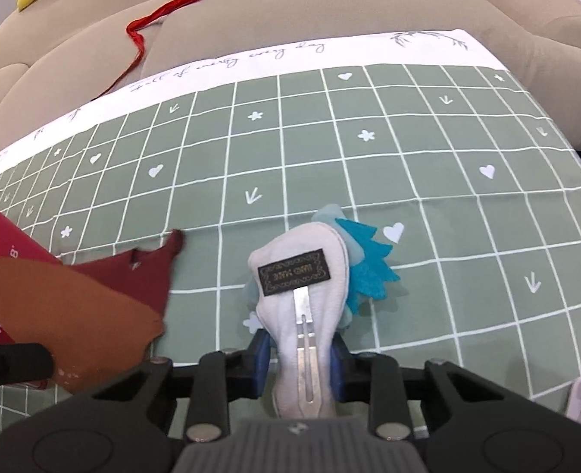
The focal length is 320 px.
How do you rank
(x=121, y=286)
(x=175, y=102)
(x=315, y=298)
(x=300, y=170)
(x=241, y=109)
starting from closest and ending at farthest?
(x=315, y=298)
(x=121, y=286)
(x=300, y=170)
(x=241, y=109)
(x=175, y=102)

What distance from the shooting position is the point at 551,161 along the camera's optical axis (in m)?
0.22

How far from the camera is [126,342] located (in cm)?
16.9

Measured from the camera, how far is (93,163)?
0.31 m

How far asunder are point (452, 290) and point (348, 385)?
126 millimetres

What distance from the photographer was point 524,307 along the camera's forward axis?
16.5cm

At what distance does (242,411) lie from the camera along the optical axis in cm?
14.9

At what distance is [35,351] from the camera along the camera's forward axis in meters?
0.11

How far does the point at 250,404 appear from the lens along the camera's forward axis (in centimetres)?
14.9

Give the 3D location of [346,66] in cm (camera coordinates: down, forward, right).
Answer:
(-19.1, 32.2, 6.1)

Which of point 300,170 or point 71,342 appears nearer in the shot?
point 71,342

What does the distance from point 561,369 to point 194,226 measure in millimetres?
277

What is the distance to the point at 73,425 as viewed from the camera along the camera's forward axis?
0.05 m

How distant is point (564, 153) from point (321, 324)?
0.964 feet

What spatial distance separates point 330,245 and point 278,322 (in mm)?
40

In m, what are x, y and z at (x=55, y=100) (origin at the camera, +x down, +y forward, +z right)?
(-0.279, 0.473, -0.465)

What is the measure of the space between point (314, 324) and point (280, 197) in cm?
12.8

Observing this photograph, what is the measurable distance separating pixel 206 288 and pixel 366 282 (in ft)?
0.37

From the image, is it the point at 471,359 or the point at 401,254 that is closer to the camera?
the point at 471,359

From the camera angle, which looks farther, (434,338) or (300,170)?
(300,170)

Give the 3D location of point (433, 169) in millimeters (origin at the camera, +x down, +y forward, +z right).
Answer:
(-53, 230, 110)

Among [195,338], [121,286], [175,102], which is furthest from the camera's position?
[175,102]

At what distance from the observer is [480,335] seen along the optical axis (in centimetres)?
16.2
